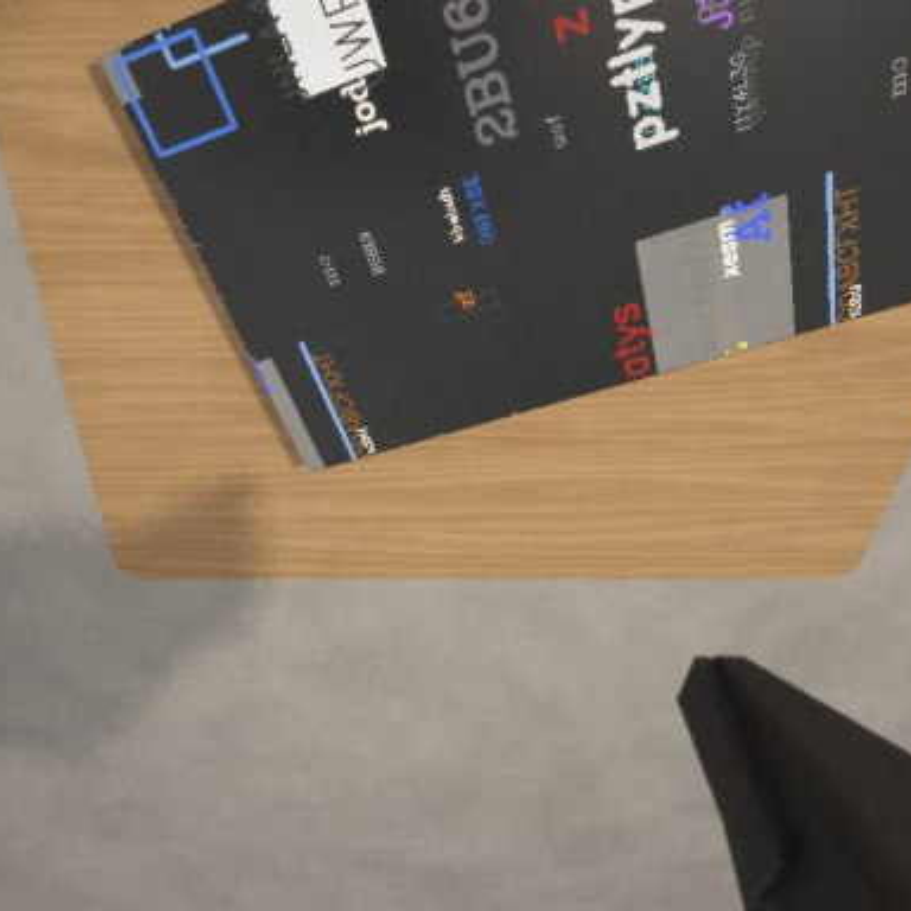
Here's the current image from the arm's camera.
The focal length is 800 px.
What left-right shift would put the TCP in line with the book at (546, 188)?
1: 60 millimetres to the left
2: 60 millimetres to the right
2
Please tell me the depth of the book at (546, 188) as seen from the camera.
1: 490 millimetres
2: 227 millimetres
2
Align with point (43, 674): left or right?
1: right
2: left
2
How far forward must the end effector still travel before its fingertips come level with point (143, 88)?
1: 158 millimetres
2: 347 millimetres
3: 762 millimetres
4: 1672 millimetres
1
Depth reading at point (43, 674)?
1: 749 millimetres
2: 381 millimetres
3: 1474 millimetres
2
How far away from the fingertips is point (205, 129)?
1: 81 millimetres
2: 164 millimetres
2
